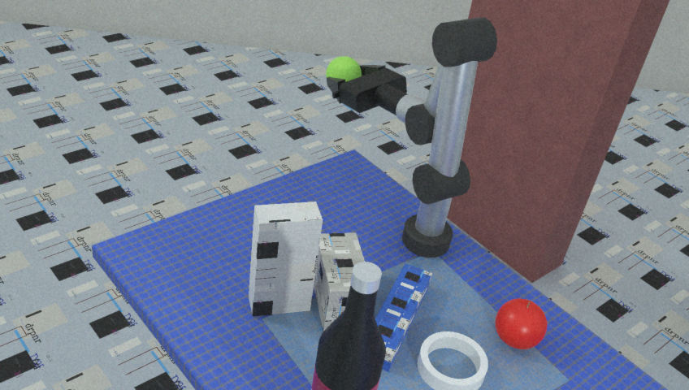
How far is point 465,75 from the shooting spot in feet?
3.532

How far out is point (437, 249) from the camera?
4.052 feet

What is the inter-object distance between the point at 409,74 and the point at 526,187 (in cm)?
138.0

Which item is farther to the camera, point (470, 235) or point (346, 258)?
point (470, 235)

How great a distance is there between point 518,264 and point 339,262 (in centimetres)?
158.0

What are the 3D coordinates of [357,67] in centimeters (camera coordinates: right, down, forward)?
(2.3, -23.5, 136.9)

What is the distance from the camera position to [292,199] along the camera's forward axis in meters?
1.331

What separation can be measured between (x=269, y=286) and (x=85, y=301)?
133.3 centimetres

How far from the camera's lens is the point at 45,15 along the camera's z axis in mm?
3525

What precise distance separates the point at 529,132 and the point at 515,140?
65 mm

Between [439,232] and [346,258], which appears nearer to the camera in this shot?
[346,258]

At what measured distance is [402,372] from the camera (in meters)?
1.046

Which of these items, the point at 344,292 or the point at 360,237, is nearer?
the point at 344,292

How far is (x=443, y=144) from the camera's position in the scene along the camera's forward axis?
44.83 inches

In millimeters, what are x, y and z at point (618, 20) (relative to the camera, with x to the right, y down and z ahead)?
(730, -464, 1975)

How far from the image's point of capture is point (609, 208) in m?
2.934

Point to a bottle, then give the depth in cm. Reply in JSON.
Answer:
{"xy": [353, 339], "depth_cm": 78.8}

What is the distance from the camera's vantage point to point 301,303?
1103 millimetres
